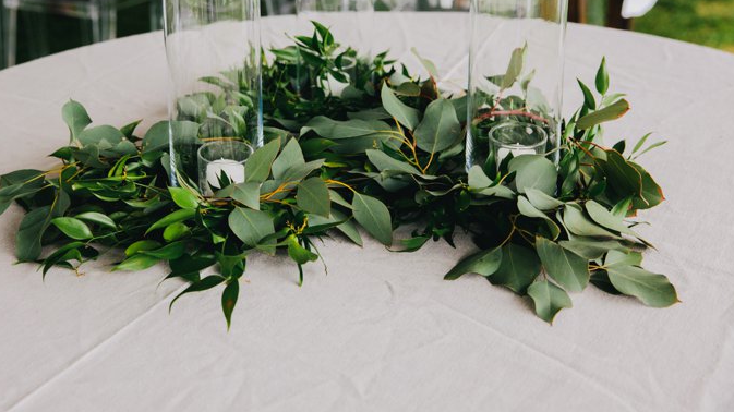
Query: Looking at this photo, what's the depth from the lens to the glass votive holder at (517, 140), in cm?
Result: 152
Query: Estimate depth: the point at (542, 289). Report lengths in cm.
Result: 144
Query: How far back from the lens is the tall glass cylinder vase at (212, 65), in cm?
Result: 150
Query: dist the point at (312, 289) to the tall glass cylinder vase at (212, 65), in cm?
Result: 24
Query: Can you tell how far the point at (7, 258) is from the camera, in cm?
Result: 150
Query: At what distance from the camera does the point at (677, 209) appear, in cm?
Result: 153
